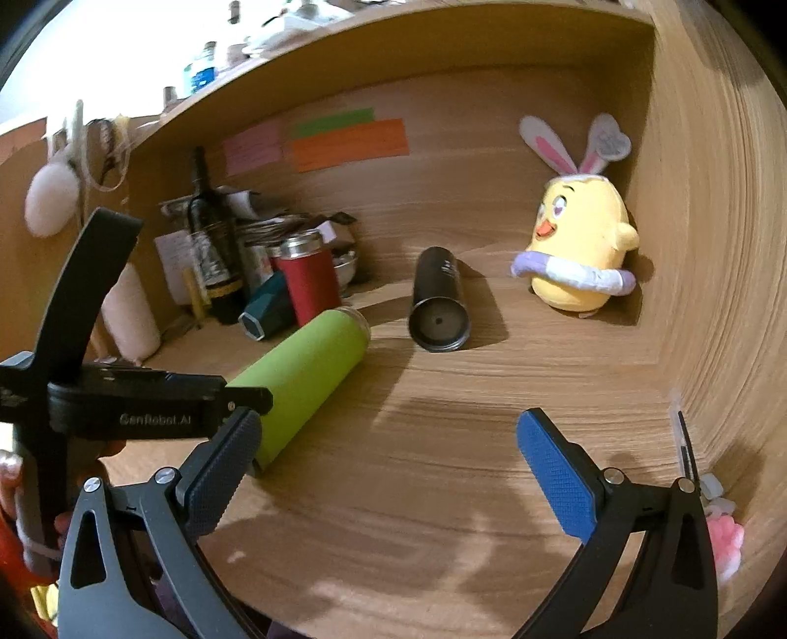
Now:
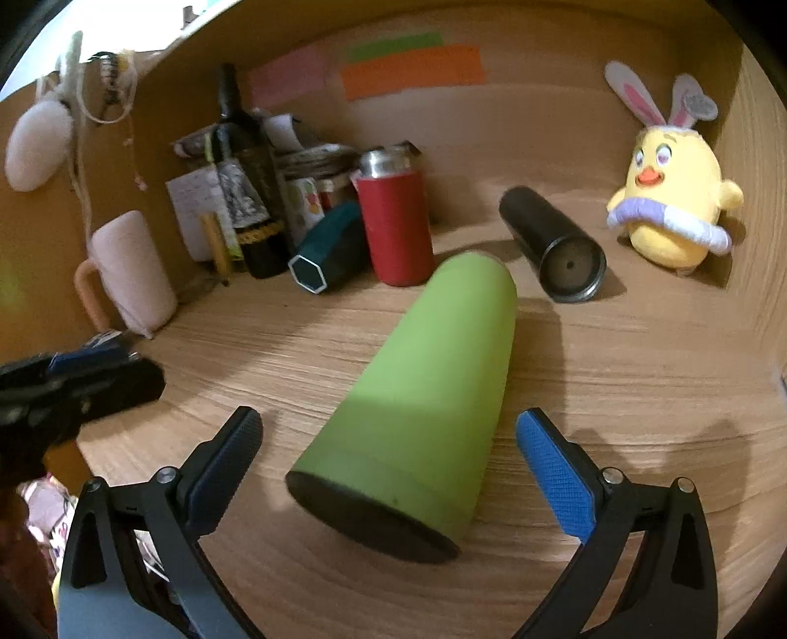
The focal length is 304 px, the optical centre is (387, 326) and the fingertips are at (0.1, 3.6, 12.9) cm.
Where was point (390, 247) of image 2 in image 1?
[306, 308]
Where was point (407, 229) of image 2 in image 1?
[318, 295]
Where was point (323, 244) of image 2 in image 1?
[262, 304]
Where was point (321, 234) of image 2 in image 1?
[261, 296]
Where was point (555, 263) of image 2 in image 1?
[424, 319]
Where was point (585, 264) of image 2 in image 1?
[454, 320]
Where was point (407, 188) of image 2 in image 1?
[314, 265]
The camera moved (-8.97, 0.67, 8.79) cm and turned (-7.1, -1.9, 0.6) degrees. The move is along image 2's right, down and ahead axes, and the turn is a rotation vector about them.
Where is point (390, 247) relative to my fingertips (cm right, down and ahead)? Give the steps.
Match in image 1: (306, 308)
Lens distortion: small
Without the rotation = (306, 308) rotated by (7.1, 1.9, -0.6) degrees = (315, 271)
Disparity in x = 315 - 390 = -75 px
Pixels from centre = 315 - 387 = -72 px
Depth = (focal length * move right - pixels from centre * move ahead) / disparity = (304 * (-8.97) - (-72) * 8.79) / (-75) = (-2726.88 - (-632.88)) / (-75) = -2094 / (-75) = 27.9 cm
Right of the camera ≈ 0.2 cm
Down from the camera ≈ -7.5 cm
From the fingertips = (right, down, depth) - fingertips = (0.2, -7.5, 27.9) - (0.1, 3.6, 12.9) = (0.1, -11.1, 15.0) cm
Between the fingers? no
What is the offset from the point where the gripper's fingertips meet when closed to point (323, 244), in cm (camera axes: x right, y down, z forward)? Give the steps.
Match in image 1: (262, 304)
Lens distortion: too large to triangulate
Depth ≈ 28.2 cm
Right of the camera ≈ -6.2 cm
Down from the camera ≈ -8.0 cm
From the fingertips = (right, down, depth) - fingertips = (-6.2, -8.0, 28.2) - (0.1, 3.6, 12.9) = (-6.3, -11.6, 15.3) cm
Between the fingers? no
